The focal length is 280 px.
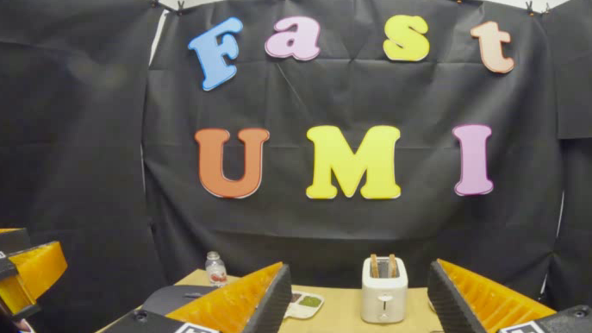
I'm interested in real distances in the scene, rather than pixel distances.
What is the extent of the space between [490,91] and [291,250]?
1.092 m

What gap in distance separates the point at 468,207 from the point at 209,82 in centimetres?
117.0

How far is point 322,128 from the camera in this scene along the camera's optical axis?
1049 mm

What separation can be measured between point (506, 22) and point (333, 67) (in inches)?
36.46

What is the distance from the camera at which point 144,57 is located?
0.996 metres

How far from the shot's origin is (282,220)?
1043 millimetres

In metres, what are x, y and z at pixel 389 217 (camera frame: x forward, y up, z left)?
(0.968, -0.218, -0.340)

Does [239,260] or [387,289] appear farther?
[239,260]

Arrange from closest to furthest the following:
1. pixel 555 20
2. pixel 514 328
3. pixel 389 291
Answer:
pixel 514 328 < pixel 389 291 < pixel 555 20

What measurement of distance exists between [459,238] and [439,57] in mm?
853

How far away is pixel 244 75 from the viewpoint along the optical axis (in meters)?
1.067

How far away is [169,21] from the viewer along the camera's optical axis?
1045 mm

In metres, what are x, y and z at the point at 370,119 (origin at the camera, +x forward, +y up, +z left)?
(1.021, 0.204, -0.279)

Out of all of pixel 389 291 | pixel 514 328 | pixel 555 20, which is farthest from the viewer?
pixel 555 20

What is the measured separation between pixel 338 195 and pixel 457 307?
94.3cm

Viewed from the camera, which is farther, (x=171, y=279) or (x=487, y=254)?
(x=171, y=279)

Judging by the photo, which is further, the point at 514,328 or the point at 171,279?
the point at 171,279

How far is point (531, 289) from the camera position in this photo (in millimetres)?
785

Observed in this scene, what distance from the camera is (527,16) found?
2.771ft

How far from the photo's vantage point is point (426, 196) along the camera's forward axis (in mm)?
943

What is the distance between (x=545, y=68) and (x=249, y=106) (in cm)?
136.7

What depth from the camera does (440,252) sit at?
920mm

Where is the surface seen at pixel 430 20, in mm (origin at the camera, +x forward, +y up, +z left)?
(970, 748, -561)
